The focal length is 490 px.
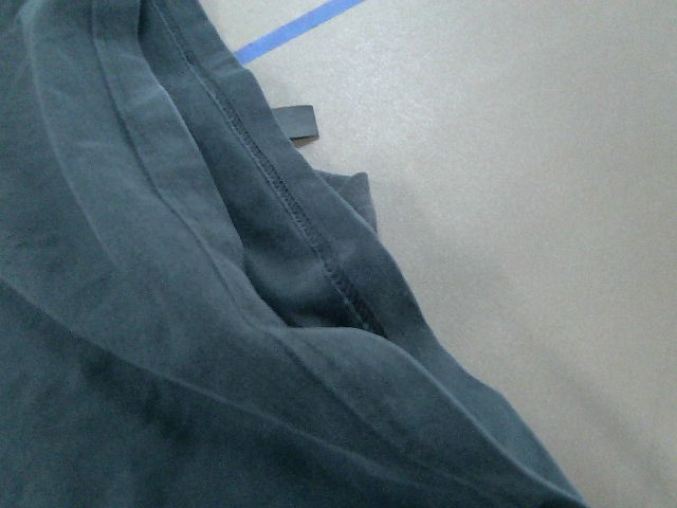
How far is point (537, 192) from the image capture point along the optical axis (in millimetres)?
188

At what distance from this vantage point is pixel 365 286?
0.16 m

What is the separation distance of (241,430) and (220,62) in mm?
164

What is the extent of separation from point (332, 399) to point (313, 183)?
8.7 cm

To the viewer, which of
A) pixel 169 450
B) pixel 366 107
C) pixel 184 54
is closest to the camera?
pixel 169 450

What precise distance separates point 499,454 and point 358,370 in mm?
45

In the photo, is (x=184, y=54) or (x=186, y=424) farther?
(x=184, y=54)

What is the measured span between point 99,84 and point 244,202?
91 millimetres

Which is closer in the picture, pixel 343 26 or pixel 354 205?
pixel 354 205

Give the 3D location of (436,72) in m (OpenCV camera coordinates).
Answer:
(0.042, -0.079, 0.214)

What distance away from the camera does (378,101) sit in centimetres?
21.4

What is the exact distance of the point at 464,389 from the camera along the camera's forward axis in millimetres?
158

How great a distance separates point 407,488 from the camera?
143mm

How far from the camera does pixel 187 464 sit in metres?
0.16

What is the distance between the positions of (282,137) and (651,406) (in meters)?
0.17

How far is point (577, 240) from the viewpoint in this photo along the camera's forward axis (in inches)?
7.04

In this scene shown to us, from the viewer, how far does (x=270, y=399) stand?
0.15 m

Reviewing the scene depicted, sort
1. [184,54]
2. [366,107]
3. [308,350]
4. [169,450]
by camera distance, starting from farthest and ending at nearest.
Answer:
1. [184,54]
2. [366,107]
3. [169,450]
4. [308,350]

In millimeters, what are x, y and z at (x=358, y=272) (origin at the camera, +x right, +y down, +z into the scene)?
(6, 7, 158)

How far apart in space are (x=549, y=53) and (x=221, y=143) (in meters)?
0.14

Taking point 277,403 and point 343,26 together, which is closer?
point 277,403

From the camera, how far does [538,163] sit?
0.629ft

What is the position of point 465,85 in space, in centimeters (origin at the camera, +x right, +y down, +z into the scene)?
(5.4, -7.1, 20.9)
